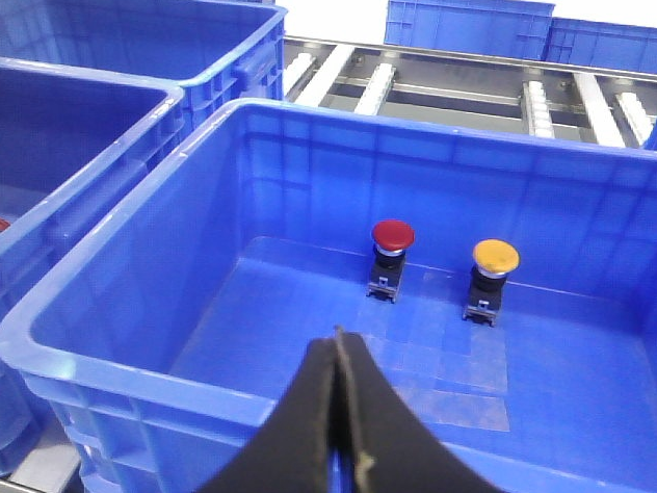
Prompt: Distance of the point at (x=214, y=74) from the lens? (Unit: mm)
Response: Somewhere near 506 millimetres.

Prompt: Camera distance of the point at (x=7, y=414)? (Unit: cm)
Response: Depth: 32.1 centimetres.

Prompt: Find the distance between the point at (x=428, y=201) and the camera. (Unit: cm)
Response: 46.7 centimetres from the camera.

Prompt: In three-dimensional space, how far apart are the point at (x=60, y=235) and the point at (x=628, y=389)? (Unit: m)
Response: They're about 0.438 metres apart.

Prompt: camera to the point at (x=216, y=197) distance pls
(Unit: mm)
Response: Roughly 444 millimetres.

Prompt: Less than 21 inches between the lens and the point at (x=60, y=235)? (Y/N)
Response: Y

